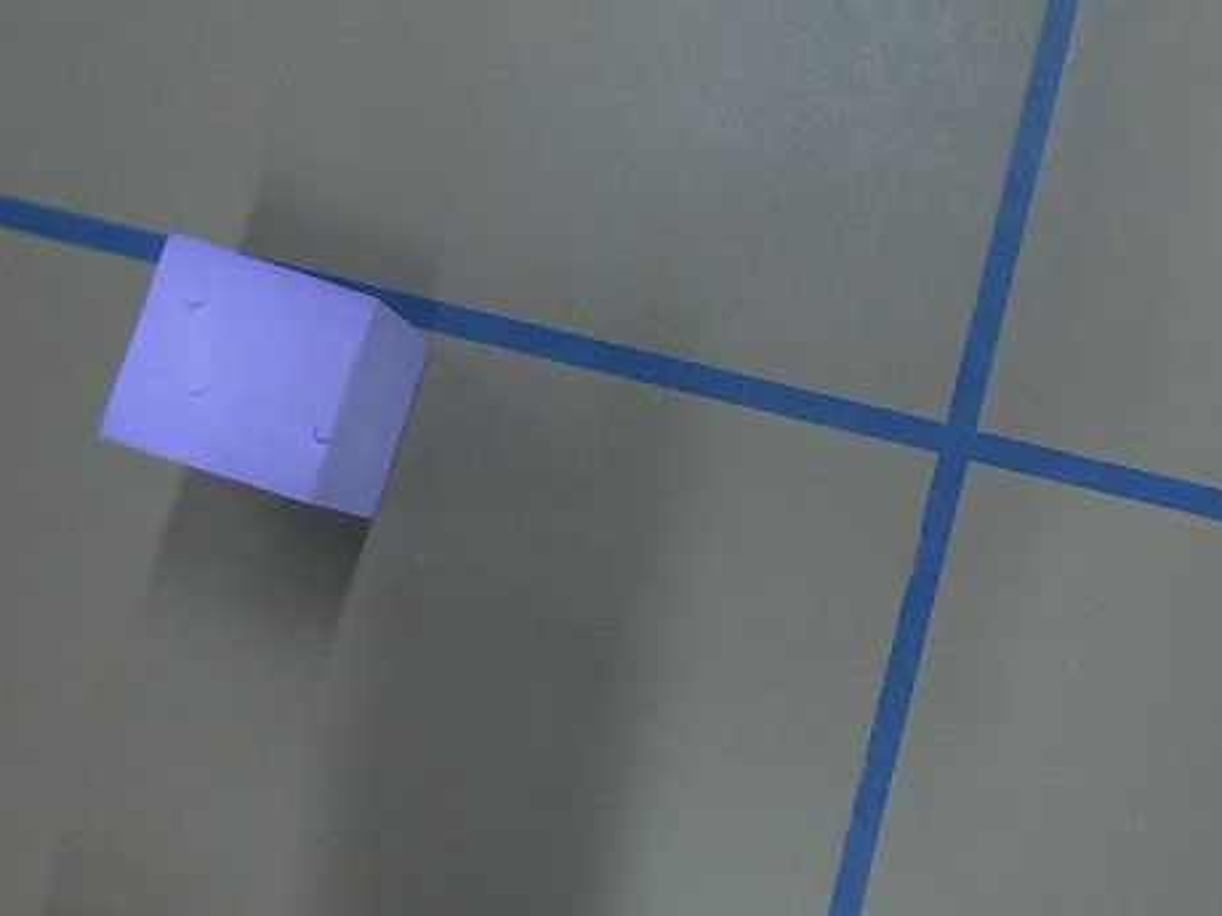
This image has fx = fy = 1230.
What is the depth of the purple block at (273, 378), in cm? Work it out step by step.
Physical size: about 7.8 cm
Edges: (133, 333), (402, 420)
Apparent size = sqrt((402 - 133)^2 + (420 - 333)^2) = 283 px
Distance from the camera = focal length * physical size / apparent size = 1230 * 7.8 / 283 = 33.9 cm
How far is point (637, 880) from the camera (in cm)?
39.2
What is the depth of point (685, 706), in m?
0.395
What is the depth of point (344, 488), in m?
0.362
